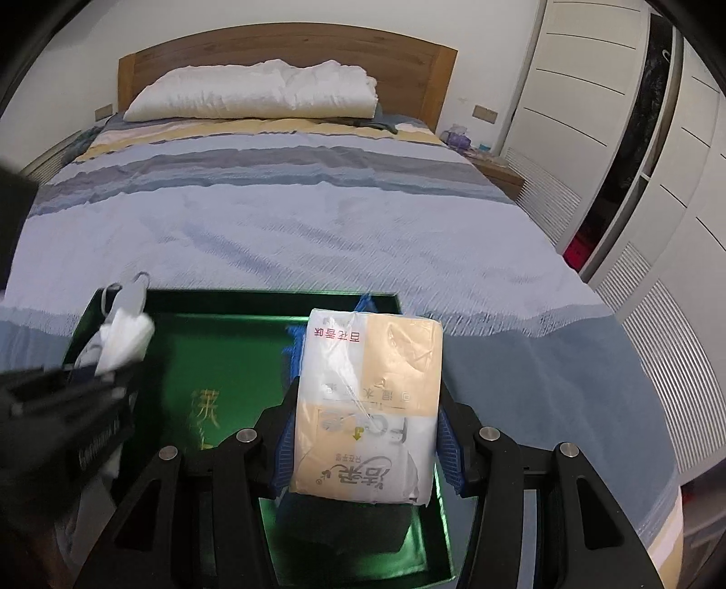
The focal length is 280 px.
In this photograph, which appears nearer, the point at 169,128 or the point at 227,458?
the point at 227,458

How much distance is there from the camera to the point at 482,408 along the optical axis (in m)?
0.23

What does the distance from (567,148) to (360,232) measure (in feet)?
4.09

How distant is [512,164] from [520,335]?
1436mm

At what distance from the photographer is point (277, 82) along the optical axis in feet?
2.39

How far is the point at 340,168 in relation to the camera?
553 millimetres

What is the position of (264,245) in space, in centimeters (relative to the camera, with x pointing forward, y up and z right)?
(33.5, 8.3, -12.6)

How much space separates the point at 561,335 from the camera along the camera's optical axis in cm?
31.0

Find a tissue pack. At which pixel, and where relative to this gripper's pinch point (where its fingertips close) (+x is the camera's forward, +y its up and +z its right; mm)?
(370, 407), offset (-35, 4, 0)

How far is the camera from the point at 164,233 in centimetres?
31.5

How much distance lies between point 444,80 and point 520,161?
0.59m

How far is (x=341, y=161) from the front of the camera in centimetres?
58.5

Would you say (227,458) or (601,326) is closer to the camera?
(227,458)

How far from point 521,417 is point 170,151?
0.91 m

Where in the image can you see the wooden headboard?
(291, 49)

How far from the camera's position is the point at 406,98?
1069mm

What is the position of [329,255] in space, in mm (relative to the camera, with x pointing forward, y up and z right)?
(341, 69, -45)

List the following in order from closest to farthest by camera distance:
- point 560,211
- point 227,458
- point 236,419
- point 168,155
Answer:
point 227,458, point 236,419, point 168,155, point 560,211

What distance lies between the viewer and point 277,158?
0.55m
